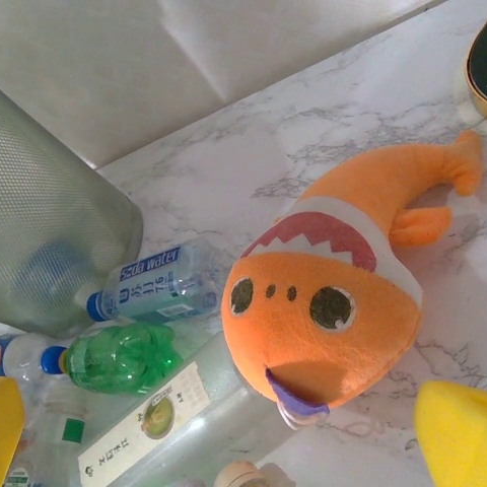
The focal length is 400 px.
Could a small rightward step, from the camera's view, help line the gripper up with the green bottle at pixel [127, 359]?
no
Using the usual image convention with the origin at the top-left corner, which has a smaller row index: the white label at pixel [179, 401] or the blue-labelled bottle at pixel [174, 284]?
the blue-labelled bottle
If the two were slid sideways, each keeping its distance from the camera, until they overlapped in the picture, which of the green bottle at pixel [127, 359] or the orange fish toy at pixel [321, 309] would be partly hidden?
the green bottle
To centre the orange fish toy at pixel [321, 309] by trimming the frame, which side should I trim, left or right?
left
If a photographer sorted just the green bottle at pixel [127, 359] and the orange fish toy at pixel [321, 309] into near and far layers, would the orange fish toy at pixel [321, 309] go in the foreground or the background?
the foreground
